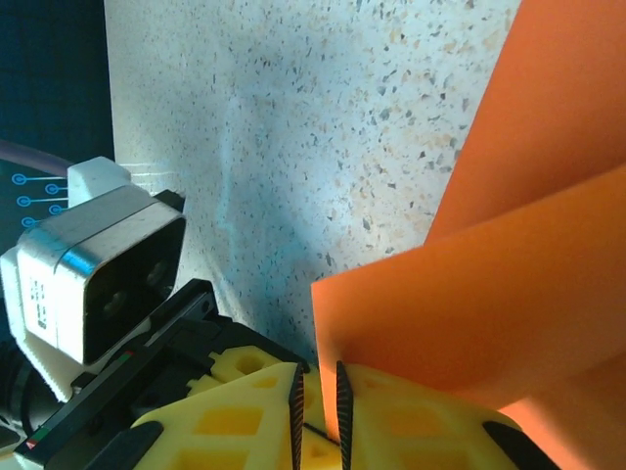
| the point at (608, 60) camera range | 6.6 centimetres |
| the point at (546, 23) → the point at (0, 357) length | 22.6 centimetres |
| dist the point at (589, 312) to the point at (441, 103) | 5.9 centimetres |
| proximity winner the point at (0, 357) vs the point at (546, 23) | The point at (546, 23) |
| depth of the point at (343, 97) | 12.8 centimetres |
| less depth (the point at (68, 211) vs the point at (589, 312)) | The point at (589, 312) |
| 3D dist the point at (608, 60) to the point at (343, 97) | 7.6 centimetres |
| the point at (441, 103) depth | 9.7 centimetres |
